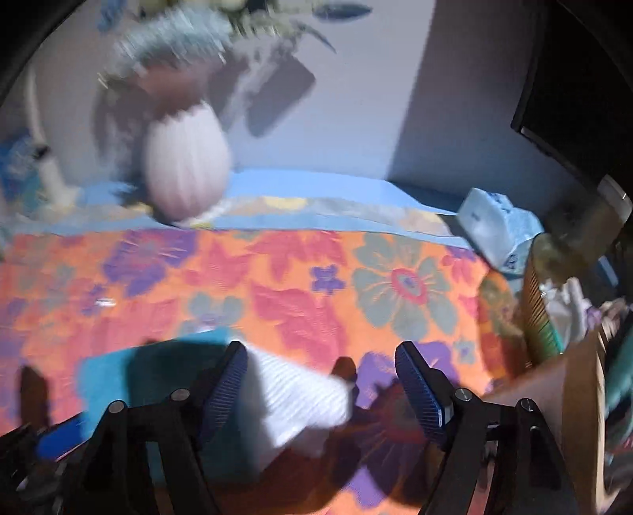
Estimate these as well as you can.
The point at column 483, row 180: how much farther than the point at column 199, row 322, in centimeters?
15.1
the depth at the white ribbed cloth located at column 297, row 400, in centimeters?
12.8
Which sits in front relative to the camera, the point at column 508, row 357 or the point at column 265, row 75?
point at column 508, row 357
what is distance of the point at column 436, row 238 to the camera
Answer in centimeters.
24.8
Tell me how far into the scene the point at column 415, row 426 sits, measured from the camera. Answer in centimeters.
13.2
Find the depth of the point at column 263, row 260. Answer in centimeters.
20.4
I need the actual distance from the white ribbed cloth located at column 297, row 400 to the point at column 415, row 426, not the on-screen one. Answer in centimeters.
8.1
